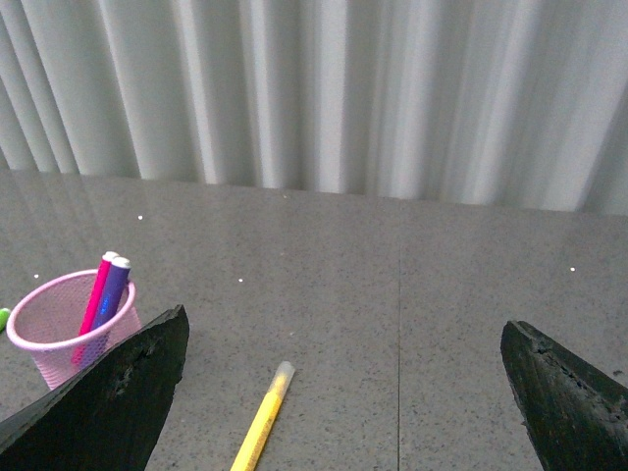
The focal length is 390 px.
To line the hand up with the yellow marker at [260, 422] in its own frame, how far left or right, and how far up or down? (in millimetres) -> Go 51 mm to the left and 208 mm down.
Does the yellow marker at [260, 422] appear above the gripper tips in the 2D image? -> No.
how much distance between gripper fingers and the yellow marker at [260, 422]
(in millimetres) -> 244 mm, roughly.
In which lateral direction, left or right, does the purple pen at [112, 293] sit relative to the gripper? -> The purple pen at [112, 293]? left.
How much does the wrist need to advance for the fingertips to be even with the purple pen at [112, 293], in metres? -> About 0.163 m.
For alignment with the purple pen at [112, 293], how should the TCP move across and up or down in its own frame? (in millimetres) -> In gripper coordinates, pointing the fingers straight at the purple pen at [112, 293] calls for a shift of 164 mm to the left and 116 mm down.
